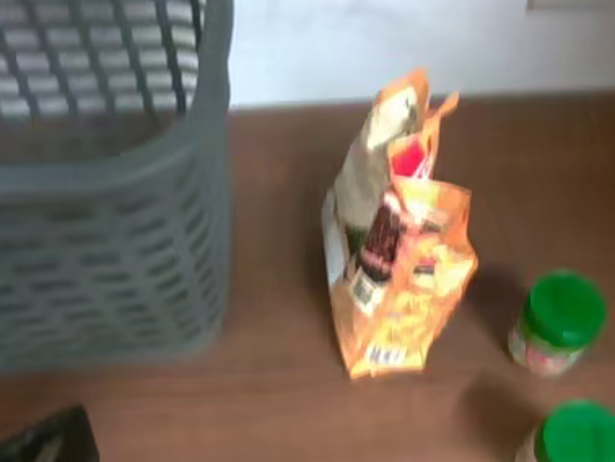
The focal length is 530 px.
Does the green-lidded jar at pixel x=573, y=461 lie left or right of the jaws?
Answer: Right.
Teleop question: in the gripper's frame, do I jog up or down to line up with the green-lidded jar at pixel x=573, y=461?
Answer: Down.
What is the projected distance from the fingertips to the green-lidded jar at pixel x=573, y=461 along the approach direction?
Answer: Roughly 0.202 metres.
